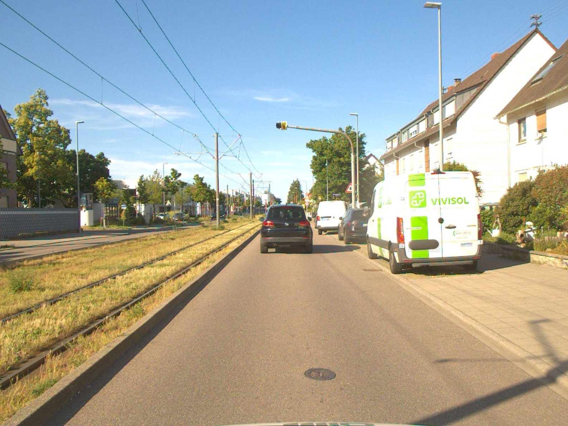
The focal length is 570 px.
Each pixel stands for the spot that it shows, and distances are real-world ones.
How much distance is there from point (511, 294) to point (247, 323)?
4.76 m

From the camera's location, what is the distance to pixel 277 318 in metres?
8.20

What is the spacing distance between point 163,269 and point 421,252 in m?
6.41

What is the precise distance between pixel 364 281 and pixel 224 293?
326cm

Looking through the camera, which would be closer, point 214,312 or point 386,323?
point 386,323

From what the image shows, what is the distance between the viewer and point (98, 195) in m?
70.9

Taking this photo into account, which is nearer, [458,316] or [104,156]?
[458,316]

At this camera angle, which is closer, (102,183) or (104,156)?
(102,183)

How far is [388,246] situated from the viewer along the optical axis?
14.4m

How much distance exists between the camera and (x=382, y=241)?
602 inches

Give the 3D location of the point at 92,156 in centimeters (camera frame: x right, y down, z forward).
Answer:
(-2382, -672, 7189)

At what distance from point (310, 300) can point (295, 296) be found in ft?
1.28

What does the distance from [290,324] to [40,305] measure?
4597 millimetres

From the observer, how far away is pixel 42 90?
2560 inches

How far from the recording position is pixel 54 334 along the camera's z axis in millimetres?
7374

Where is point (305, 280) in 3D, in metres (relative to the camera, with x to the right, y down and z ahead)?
(0.46, 1.39, 12.34)

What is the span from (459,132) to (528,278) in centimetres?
2942

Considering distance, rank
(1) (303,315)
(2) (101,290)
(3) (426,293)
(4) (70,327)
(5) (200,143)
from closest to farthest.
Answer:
(4) (70,327), (1) (303,315), (3) (426,293), (2) (101,290), (5) (200,143)

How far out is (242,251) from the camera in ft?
68.7

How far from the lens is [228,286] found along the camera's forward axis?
37.5 feet

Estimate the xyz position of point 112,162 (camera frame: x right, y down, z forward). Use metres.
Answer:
(-22.62, -6.35, 75.93)

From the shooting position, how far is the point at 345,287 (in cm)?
1133

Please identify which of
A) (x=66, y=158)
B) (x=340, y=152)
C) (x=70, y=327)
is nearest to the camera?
(x=70, y=327)
